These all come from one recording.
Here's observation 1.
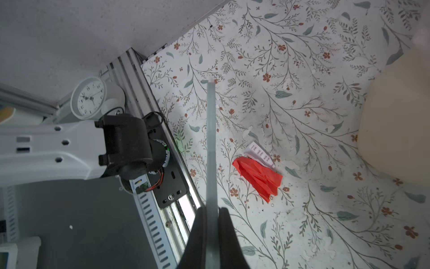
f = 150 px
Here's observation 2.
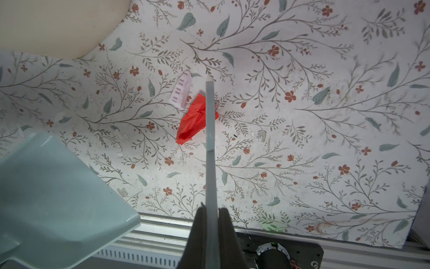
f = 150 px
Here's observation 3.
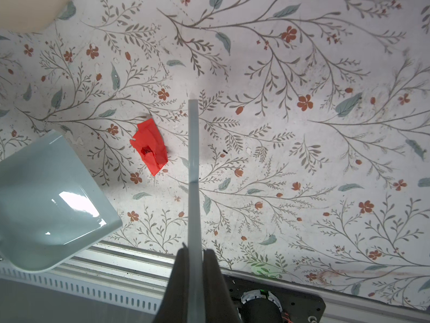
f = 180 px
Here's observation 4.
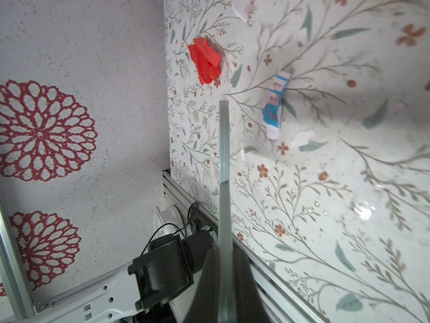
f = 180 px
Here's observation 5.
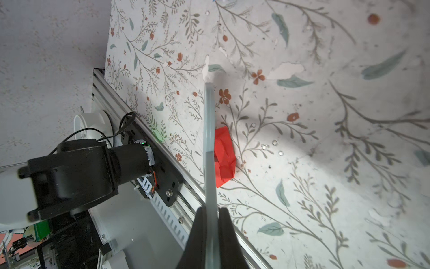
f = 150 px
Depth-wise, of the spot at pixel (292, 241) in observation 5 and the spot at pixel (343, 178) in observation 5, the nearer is the spot at pixel (343, 178) in observation 5.
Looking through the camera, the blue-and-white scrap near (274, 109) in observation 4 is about 22cm away.
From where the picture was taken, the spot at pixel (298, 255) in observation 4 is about 22cm away.
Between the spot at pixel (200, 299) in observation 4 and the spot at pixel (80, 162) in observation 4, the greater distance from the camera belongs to the spot at pixel (80, 162) in observation 4.
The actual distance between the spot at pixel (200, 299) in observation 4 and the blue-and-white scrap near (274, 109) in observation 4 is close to 20cm.
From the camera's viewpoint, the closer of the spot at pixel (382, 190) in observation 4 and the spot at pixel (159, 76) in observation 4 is the spot at pixel (382, 190) in observation 4.
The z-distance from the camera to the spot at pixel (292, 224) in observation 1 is 27cm.
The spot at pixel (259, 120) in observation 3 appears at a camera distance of 24cm.
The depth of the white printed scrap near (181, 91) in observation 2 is 26cm.
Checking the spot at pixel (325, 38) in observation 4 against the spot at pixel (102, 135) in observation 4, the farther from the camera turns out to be the spot at pixel (102, 135) in observation 4.
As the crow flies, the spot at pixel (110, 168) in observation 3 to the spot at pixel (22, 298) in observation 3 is 36cm.
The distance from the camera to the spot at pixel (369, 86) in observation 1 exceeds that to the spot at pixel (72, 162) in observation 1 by 12cm.
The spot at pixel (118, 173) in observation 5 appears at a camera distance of 24cm.
